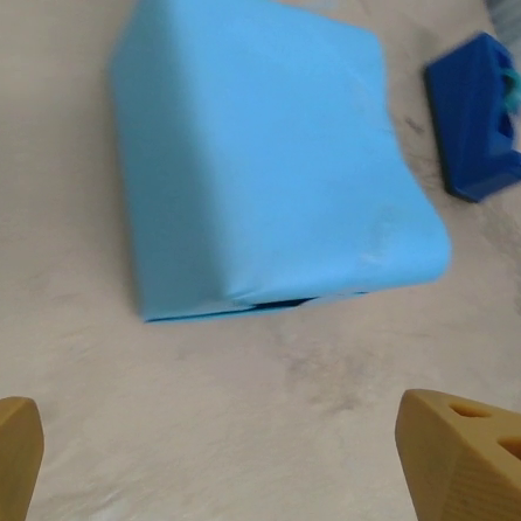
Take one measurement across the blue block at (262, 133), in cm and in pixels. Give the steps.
True span ≈ 14.9 cm
Opposite edges: (121, 152), (388, 118)
Apparent span = √((388 - 121)² + (152 - 118)²) = 269 px
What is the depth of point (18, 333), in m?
0.193
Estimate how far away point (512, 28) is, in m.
0.717
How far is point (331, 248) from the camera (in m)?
0.197
